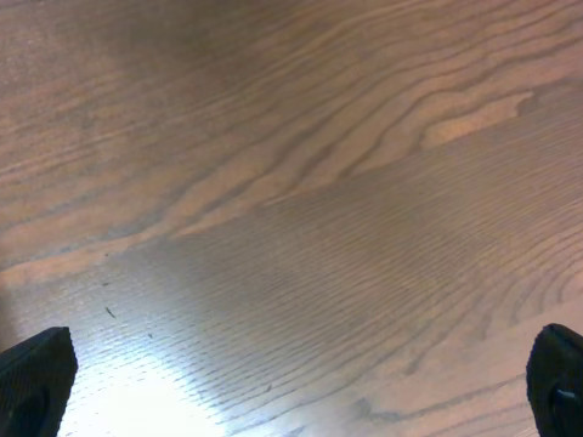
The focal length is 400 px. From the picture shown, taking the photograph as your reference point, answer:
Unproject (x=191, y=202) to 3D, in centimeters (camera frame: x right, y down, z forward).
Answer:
(-7.7, -1.2, 29.6)

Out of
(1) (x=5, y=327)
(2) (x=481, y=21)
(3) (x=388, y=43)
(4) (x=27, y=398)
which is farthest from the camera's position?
(2) (x=481, y=21)

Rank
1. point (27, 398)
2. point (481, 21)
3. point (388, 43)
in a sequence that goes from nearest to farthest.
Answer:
point (27, 398)
point (388, 43)
point (481, 21)

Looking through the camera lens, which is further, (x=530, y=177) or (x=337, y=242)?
(x=530, y=177)

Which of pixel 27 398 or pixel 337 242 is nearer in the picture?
pixel 27 398

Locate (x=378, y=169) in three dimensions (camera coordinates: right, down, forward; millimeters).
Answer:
(72, -41, 337)

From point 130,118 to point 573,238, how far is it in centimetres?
41.3

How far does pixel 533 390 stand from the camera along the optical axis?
0.092 meters

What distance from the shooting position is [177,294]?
0.969ft

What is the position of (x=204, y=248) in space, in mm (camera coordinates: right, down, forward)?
(-67, 23, 300)

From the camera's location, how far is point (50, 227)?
10.63 inches

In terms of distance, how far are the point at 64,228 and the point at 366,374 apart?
268 mm

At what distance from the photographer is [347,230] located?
33.2 cm

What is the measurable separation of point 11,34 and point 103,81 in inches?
2.71

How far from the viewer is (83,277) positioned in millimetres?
277

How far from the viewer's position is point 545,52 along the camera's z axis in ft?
1.246

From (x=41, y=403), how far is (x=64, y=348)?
0.037 ft

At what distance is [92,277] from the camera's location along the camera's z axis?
27.9 cm

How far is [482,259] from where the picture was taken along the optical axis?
36.8cm

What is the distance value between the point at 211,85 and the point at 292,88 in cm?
6.4

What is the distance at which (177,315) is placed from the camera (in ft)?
0.971

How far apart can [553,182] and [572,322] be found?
136mm

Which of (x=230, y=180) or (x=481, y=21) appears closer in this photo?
(x=230, y=180)
